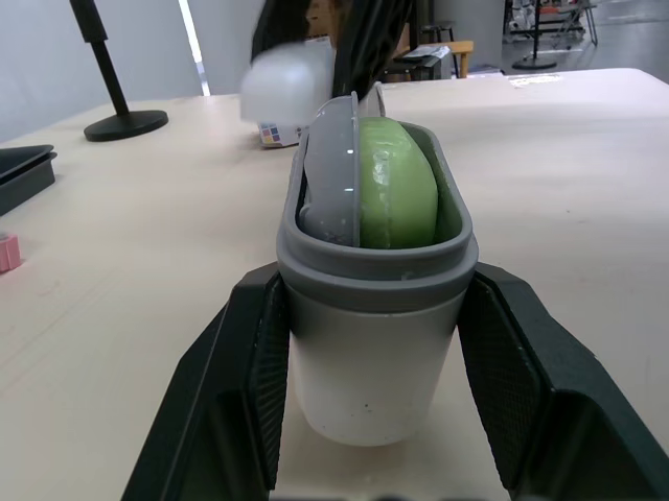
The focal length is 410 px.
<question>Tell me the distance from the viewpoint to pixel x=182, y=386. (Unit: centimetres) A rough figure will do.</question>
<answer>6</answer>
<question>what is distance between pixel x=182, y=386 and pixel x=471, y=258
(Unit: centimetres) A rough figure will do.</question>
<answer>6</answer>
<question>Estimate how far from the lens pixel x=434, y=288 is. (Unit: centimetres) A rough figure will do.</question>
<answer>7</answer>
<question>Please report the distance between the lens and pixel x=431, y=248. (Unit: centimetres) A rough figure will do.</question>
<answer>7</answer>
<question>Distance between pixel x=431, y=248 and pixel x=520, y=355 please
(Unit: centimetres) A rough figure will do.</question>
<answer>2</answer>
